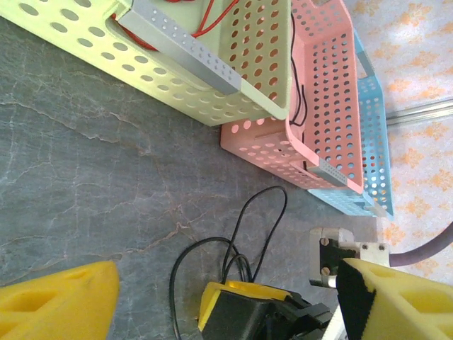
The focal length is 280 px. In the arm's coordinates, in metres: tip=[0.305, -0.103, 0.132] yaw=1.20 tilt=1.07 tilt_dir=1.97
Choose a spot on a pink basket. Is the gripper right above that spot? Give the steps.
Pink basket: pixel (270, 143)
Spot straight below the gripper: (71, 255)
Gap right in the picture ≈ 0.138 m
Gap up in the picture ≈ 0.091 m
Picture right, in the arm's axes = (cos(yaw), sin(yaw)) = (cos(1.20), sin(1.20)) = (0.362, 0.932)
Picture up, in the arm's axes = (-sin(yaw), cos(yaw)) = (-0.932, 0.362)
Move = gap right * picture right + gap up * picture up = 0.138 * (0.362, 0.932) + 0.091 * (-0.932, 0.362) = (-0.035, 0.162) m
Target = tip + move = (0.305, -0.103) + (-0.035, 0.162) = (0.270, 0.059) m
Length of the move = sqrt((-0.035)^2 + 0.162^2) = 0.166 m
Lined up (within 0.02 m)? 0.166 >= 0.02, so no
